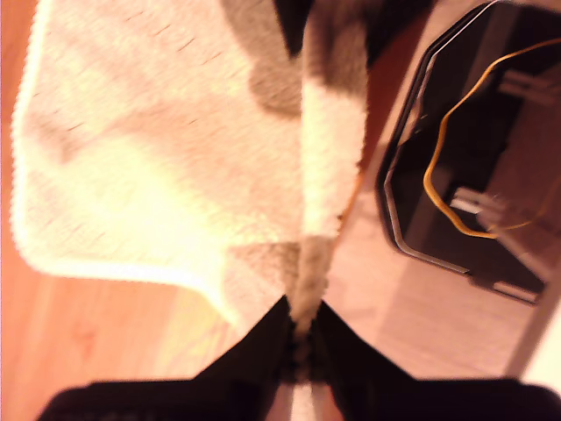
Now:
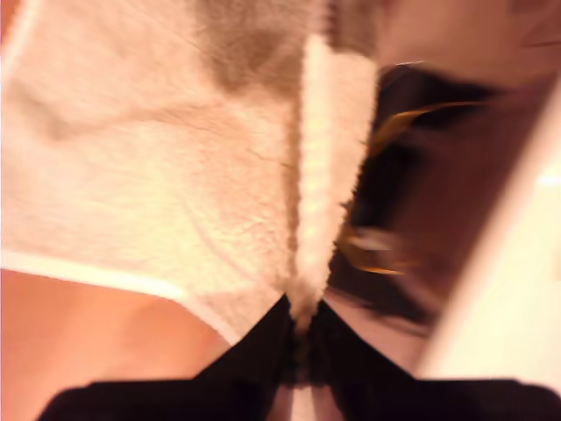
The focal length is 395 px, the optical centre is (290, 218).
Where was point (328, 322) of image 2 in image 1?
on the gripper
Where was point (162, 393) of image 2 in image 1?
on the gripper
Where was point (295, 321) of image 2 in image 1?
on the gripper
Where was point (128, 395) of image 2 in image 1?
on the gripper
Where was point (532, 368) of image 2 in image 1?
out of view
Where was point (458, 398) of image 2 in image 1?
on the gripper
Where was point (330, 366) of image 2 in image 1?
on the gripper
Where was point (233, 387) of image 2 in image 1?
on the gripper
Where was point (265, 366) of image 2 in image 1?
on the gripper
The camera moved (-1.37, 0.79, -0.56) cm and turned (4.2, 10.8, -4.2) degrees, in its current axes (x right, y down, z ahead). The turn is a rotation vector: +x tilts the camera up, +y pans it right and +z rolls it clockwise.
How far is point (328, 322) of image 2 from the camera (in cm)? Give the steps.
Same point in image 1: it moves with the camera, so can't triangulate
Depth ~ 10.5 cm
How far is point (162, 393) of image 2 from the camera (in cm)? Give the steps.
Same point in image 1: it moves with the camera, so can't triangulate
Depth ~ 5.6 cm
